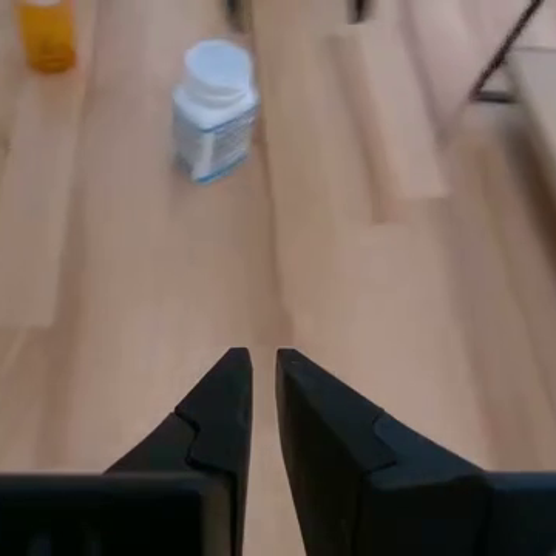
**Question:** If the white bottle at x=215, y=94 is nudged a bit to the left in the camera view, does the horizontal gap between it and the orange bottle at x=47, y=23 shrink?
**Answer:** Yes

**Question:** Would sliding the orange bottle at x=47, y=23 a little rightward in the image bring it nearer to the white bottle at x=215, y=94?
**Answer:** Yes

